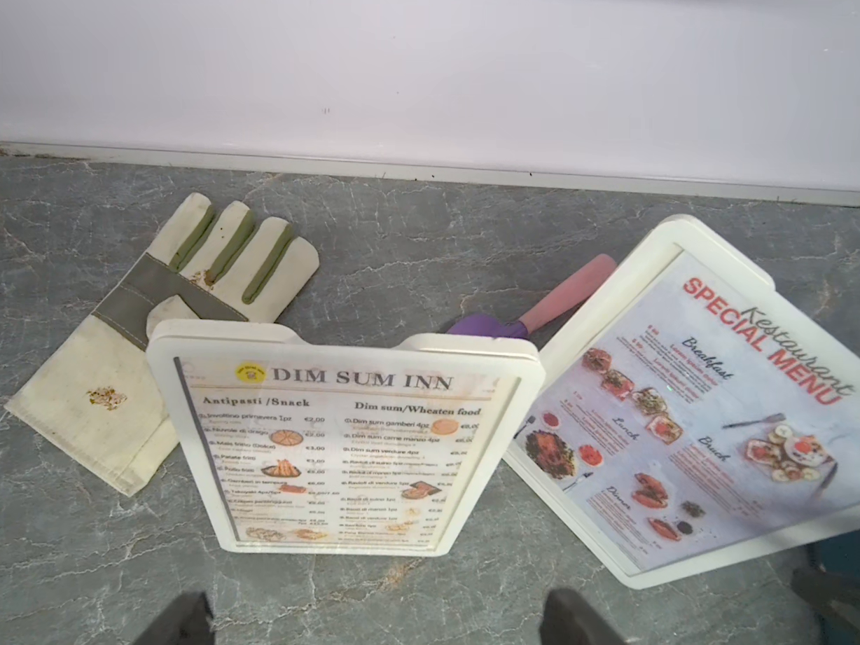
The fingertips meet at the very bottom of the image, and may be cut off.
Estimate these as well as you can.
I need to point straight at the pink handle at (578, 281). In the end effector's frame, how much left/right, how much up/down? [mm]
right by 198, down by 56

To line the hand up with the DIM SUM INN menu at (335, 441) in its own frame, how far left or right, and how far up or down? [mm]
left by 16, down by 59

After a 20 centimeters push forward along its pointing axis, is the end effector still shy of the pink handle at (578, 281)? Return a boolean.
true

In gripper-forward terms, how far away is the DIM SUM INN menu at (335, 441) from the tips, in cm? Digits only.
13.4

